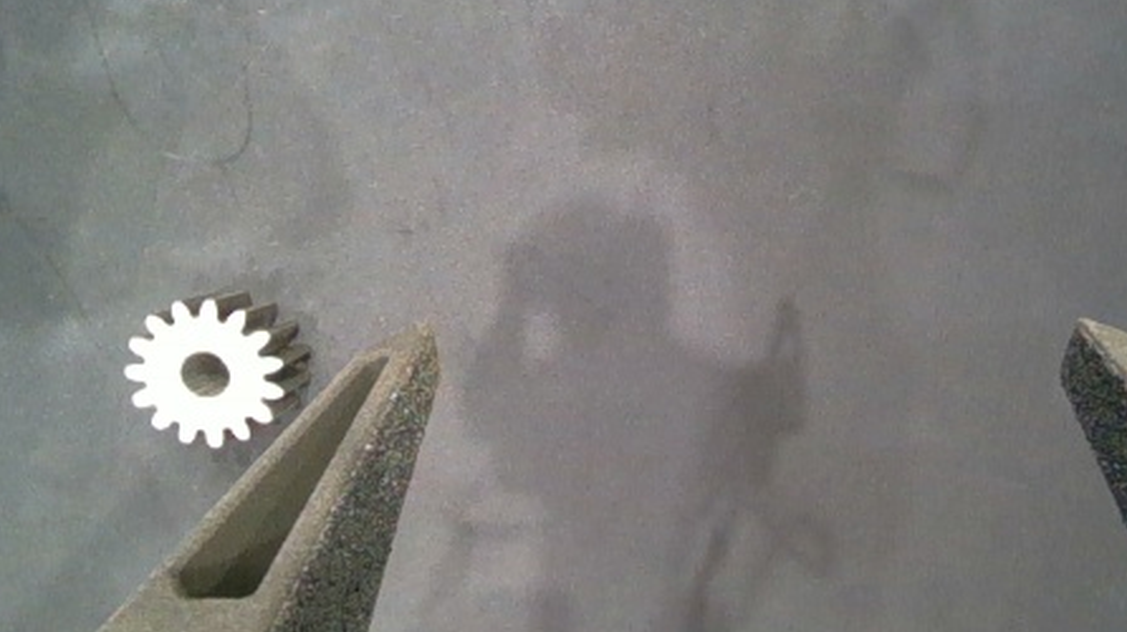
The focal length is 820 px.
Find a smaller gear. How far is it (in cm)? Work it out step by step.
Pixel: (223, 372)
Opposite edges: (185, 298), (248, 436)
Apparent size = √((248 − 185)² + (436 − 298)²) = 152 px
Real size ≈ 5.0 cm
Distance from the camera = focal length × real size ÷ apparent size = 820 × 5.0 ÷ 152 = 27.0 cm
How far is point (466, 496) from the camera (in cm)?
32.4
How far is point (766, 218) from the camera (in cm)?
31.5
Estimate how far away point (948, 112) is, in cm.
31.5
